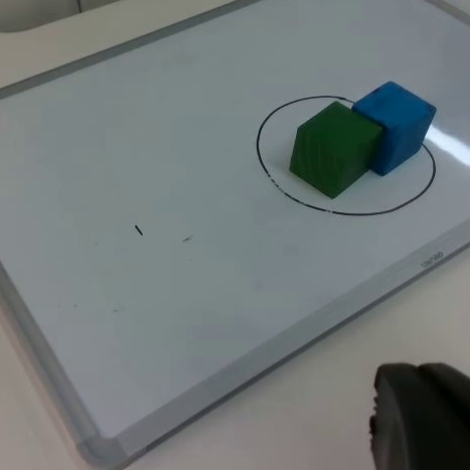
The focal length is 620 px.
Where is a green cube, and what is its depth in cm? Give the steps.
Position in the image: (338, 142)
Opposite edges: (312, 185), (354, 113)
Size in the image = √((354 - 312)² + (185 - 113)²) = 83 px
True size ≈ 6.6 cm
Depth = focal length · true size / size in the image = 620 · 6.6 / 83 = 49.3 cm
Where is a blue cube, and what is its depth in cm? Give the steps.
Position in the image: (406, 117)
Opposite edges: (372, 91), (414, 154)
Size in the image = √((414 - 372)² + (154 - 91)²) = 76 px
True size ≈ 6.7 cm
Depth = focal length · true size / size in the image = 620 · 6.7 / 76 = 54.7 cm
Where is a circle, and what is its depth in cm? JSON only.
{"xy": [374, 195], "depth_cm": 51.8}
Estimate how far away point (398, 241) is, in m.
0.486
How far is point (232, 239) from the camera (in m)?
0.490
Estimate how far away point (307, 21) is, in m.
0.691
